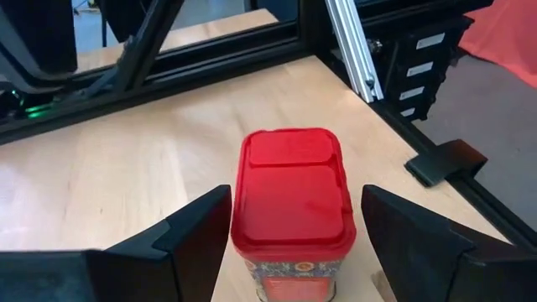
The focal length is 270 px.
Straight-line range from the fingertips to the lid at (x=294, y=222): 1.2 cm.
